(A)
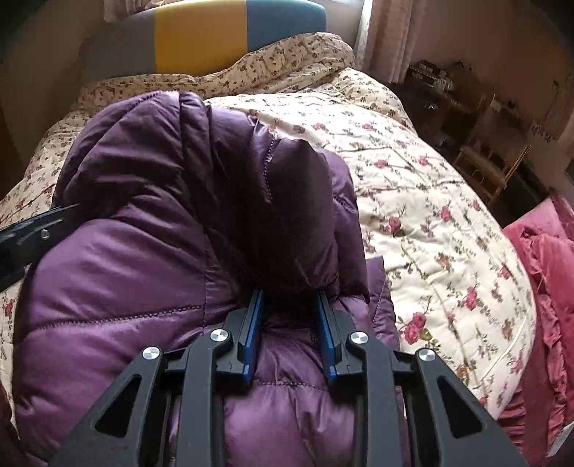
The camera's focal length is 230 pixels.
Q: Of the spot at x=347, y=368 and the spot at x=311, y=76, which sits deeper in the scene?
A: spot at x=311, y=76
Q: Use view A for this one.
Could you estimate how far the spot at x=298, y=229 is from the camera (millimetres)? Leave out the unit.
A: 94
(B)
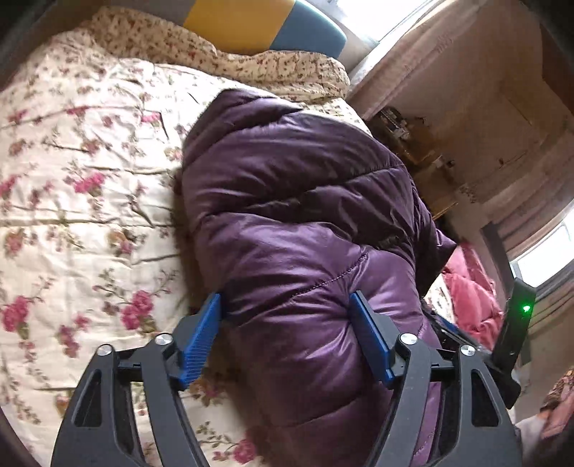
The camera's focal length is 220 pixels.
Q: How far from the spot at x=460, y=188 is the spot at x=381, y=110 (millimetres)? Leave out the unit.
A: 1535
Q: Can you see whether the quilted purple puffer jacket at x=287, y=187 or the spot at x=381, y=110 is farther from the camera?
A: spot at x=381, y=110
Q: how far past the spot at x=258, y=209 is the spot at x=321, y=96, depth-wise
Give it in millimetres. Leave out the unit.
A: 736
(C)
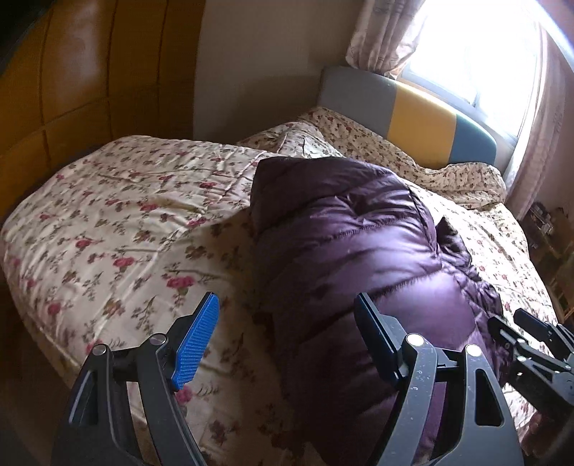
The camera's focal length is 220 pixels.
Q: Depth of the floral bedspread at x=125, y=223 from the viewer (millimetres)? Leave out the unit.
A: 272
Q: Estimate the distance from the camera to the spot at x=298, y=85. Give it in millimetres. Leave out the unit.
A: 1143
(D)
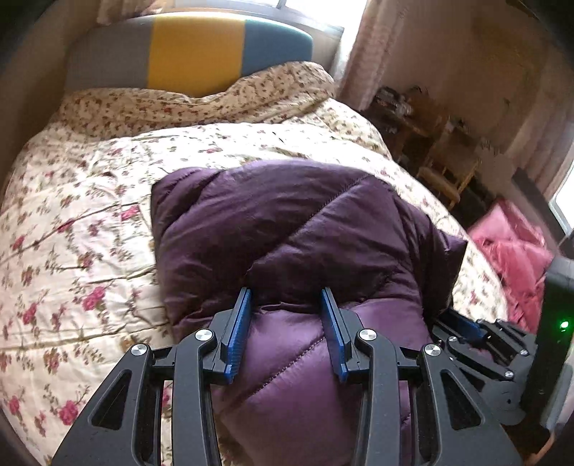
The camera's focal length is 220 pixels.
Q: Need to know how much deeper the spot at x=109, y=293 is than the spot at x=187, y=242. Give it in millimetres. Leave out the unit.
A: 31
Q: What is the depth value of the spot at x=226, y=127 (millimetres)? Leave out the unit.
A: 565
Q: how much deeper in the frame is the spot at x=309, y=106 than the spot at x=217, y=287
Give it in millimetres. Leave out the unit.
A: 744
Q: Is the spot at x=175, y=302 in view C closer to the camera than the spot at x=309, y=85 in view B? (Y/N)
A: Y
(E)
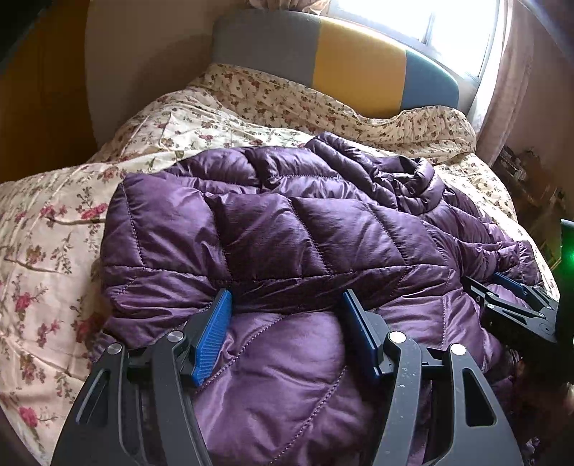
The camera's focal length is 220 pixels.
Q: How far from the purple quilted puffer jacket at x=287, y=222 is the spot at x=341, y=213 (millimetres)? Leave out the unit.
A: 36
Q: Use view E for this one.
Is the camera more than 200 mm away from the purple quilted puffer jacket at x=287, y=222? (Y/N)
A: N
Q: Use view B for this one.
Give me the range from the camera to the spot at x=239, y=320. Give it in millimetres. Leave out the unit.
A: 108
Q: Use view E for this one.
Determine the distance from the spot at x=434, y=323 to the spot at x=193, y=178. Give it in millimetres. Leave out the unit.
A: 188
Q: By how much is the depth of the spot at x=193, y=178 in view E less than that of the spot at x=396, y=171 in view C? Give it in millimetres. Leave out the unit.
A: 792
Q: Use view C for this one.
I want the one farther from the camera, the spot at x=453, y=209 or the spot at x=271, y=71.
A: spot at x=271, y=71
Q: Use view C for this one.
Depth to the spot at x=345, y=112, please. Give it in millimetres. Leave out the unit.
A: 927
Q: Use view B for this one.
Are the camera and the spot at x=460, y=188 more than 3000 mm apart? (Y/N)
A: N
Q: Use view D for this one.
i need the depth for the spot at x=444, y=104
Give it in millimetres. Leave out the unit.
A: 1691
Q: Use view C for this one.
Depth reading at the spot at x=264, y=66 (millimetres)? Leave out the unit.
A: 1105
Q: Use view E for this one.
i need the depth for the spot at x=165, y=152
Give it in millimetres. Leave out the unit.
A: 222
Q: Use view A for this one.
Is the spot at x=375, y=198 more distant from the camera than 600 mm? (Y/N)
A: N
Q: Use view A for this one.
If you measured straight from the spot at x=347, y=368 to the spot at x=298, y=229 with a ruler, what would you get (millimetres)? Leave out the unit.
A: 57
